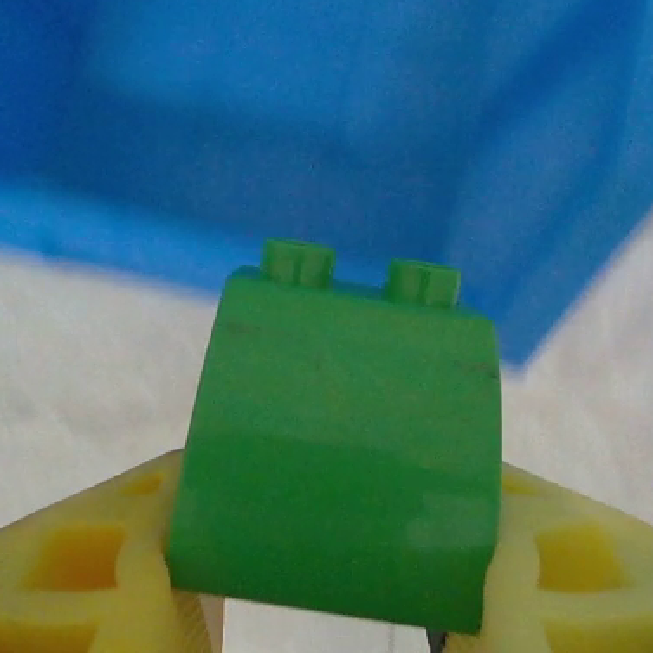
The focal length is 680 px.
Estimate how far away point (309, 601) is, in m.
0.066
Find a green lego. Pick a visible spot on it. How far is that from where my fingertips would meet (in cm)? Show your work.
Where the fingertips would meet: at (325, 496), depth: about 9.3 cm
Green lego: at (340, 492), depth: about 6.8 cm
Forward = object depth - fingertip depth = 6.8 - 9.3 = -2.5 cm
Right of the fingertips: about 0.1 cm
Down from the fingertips: about -1.0 cm
Total distance = sqrt(forward^2 + right^2 + down^2) = sqrt((-2.5)^2 + 0.1^2 + (-1.0)^2) = 2.7 cm
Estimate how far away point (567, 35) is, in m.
0.140
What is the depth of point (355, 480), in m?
0.069
